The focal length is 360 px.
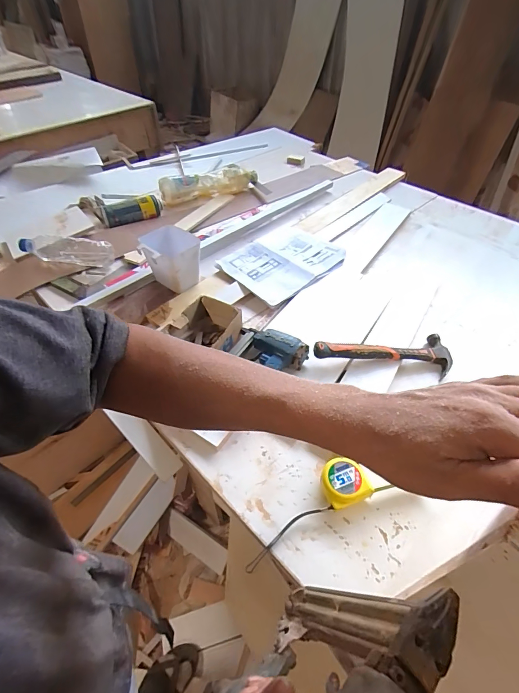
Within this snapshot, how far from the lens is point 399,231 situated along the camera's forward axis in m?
1.048

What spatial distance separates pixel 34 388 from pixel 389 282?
82.5 centimetres

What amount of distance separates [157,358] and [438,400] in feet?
0.638

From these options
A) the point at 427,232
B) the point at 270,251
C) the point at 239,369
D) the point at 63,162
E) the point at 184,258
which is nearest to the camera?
the point at 239,369

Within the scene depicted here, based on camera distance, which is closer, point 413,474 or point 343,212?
point 413,474

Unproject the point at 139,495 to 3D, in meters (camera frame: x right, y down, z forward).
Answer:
(-0.422, 0.525, 1.273)

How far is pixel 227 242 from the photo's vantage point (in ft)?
3.261

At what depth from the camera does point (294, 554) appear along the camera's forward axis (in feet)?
1.621

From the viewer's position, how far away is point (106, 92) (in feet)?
7.166

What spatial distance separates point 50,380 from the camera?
0.233 metres

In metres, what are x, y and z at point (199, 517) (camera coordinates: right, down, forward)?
(-0.205, 0.588, 1.247)

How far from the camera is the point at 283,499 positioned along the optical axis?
0.544 meters

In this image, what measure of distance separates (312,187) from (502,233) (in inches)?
23.79

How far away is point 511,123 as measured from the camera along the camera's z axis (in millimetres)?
2068

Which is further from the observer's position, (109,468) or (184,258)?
(109,468)

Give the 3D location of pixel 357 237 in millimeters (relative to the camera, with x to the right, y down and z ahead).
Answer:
(285, -316, 1034)

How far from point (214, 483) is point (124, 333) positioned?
1.184 feet

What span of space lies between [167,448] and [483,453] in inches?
20.79

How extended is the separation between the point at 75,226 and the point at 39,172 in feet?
2.716

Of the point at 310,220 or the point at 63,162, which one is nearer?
the point at 310,220

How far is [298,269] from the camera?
34.84 inches

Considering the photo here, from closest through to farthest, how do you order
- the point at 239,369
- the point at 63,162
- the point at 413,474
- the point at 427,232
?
the point at 413,474
the point at 239,369
the point at 427,232
the point at 63,162

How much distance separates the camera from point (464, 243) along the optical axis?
1.030 m
